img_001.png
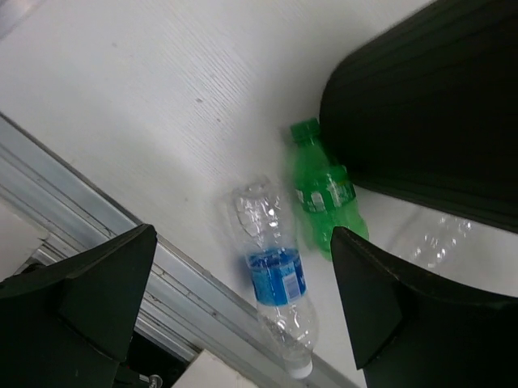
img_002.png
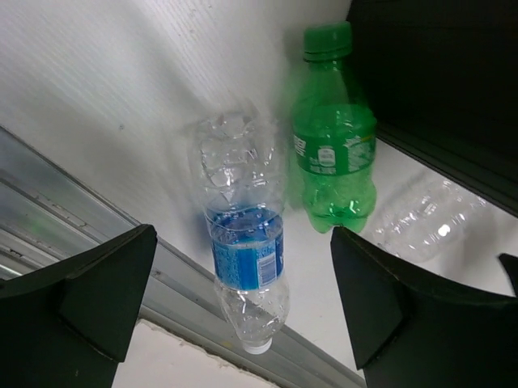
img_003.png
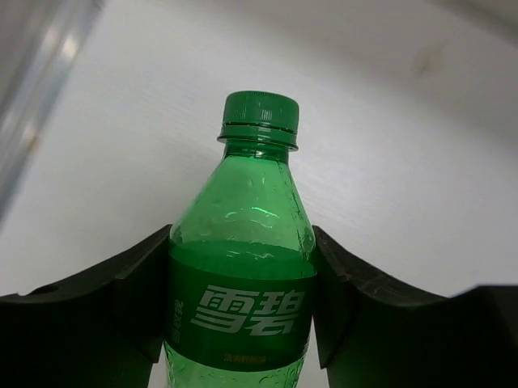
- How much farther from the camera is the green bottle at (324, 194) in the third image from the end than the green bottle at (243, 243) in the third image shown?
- 0.218m
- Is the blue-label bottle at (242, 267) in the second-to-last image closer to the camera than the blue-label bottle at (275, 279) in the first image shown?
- yes
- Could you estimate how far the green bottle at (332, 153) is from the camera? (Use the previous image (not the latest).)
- 0.216m
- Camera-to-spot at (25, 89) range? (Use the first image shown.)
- 0.281m
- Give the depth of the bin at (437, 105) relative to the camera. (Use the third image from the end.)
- 0.205m
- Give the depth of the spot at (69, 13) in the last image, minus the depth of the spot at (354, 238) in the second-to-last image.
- 0.143m
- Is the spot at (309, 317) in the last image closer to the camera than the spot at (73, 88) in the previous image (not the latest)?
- yes
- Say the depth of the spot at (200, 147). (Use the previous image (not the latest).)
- 0.233m
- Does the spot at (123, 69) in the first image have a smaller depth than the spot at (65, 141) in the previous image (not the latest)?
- no
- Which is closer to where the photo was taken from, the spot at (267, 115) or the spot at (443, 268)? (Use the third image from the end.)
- the spot at (267, 115)
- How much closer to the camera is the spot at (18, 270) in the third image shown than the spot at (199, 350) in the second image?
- 0.068m
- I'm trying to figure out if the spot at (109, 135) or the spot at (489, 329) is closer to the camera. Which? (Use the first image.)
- the spot at (489, 329)
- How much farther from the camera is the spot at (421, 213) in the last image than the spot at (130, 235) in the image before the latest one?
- 0.152m
